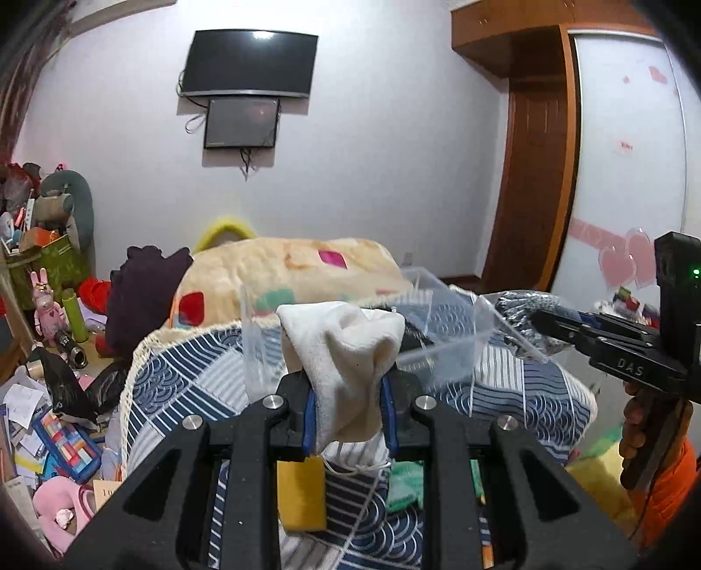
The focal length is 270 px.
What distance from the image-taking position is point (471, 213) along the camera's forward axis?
212.8 cm

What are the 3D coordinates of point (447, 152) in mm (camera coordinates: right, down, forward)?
(738, -997, 1785)

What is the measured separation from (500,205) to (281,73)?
6.651 feet

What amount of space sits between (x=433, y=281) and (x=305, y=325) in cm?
30.1

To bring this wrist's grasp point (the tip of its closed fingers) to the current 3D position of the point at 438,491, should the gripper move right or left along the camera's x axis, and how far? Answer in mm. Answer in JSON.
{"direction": "right", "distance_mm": 19}

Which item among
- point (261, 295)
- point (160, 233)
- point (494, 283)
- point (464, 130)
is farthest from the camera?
point (494, 283)

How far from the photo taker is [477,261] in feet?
7.936

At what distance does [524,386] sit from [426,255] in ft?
6.323

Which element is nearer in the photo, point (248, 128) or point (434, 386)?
point (434, 386)

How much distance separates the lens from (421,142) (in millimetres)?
1673

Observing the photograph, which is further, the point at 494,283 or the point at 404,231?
the point at 494,283

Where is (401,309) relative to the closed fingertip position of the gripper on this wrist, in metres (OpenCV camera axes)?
(0.078, 0.005, 0.279)

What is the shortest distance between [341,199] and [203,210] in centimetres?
85.0

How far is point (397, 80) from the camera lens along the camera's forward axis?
140.4cm

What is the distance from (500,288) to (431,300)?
7.123ft

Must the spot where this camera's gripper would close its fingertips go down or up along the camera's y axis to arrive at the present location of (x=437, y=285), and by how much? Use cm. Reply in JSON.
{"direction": "up", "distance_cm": 3.2}

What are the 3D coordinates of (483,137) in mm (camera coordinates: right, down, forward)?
(1129, -1244, 1852)

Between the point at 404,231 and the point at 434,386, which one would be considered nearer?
the point at 434,386

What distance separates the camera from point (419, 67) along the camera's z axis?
4.602ft

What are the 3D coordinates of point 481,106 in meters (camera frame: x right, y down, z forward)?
(1.098, -1.491, 1.713)

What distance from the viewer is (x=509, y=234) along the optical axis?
6.635ft

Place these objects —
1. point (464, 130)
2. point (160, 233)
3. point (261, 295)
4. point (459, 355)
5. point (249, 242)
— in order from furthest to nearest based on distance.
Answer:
point (464, 130), point (160, 233), point (249, 242), point (261, 295), point (459, 355)

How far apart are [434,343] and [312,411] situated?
0.262 meters

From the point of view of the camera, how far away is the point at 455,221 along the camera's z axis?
2.088 meters

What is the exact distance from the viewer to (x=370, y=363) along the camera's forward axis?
89 mm

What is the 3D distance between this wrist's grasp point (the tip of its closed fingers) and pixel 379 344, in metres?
0.043

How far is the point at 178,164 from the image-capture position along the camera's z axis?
1.151 metres
